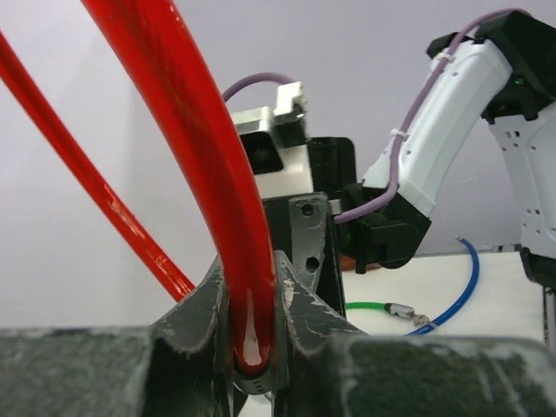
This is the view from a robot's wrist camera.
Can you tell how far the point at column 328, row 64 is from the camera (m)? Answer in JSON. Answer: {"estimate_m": 0.862}
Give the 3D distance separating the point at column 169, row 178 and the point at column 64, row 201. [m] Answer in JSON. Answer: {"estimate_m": 0.276}
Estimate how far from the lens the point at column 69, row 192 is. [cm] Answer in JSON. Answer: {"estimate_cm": 76.2}
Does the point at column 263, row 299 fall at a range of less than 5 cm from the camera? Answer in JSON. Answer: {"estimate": false}
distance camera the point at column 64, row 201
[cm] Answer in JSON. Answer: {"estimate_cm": 75.1}
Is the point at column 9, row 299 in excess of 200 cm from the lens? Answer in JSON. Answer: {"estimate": false}
